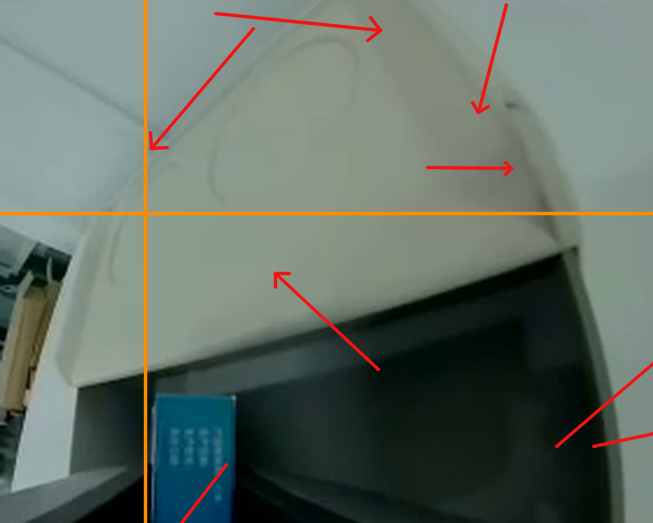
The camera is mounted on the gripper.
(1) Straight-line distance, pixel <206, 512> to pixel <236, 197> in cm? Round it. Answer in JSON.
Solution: {"result_cm": 11}
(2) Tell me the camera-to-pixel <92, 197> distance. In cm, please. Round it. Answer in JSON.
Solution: {"result_cm": 53}
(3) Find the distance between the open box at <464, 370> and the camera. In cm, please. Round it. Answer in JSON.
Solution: {"result_cm": 12}
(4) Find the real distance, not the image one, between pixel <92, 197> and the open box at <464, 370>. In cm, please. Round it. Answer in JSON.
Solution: {"result_cm": 63}
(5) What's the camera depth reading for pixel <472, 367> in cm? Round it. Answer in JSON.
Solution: {"result_cm": 11}
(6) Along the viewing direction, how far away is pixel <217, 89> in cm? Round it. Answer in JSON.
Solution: {"result_cm": 44}
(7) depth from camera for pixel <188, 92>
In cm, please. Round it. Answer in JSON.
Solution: {"result_cm": 43}
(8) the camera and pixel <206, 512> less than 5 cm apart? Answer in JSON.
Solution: {"result": false}
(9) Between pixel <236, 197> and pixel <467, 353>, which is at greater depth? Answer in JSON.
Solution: {"result": "pixel <236, 197>"}
